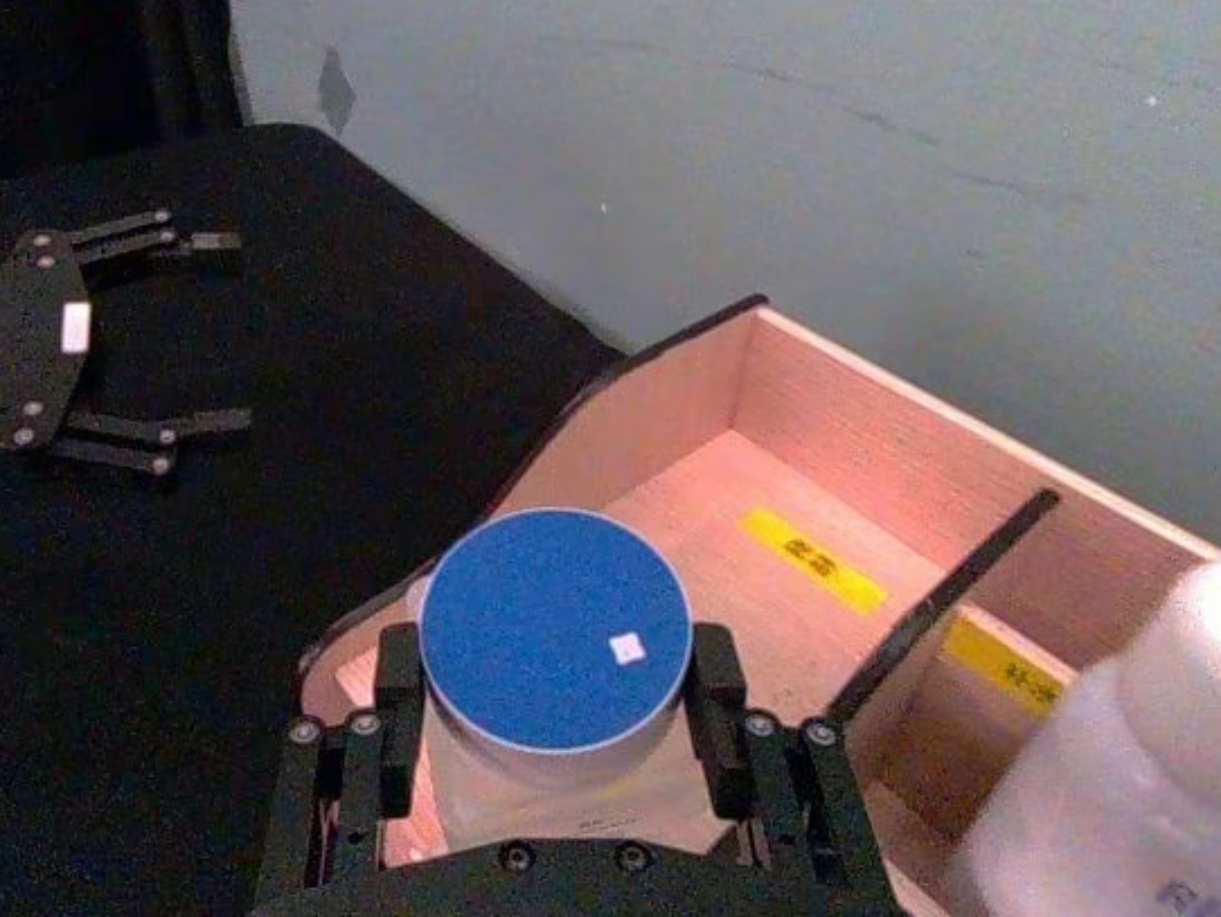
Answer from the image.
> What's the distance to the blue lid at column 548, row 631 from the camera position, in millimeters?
147 millimeters.
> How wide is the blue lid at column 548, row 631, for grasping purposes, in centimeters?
4.5 centimeters.
